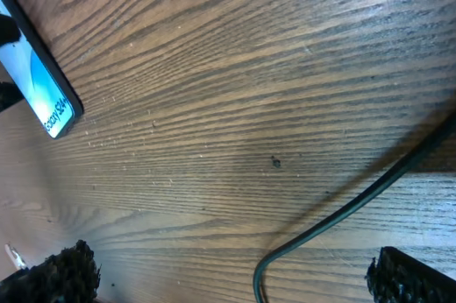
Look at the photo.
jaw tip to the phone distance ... 244 millimeters
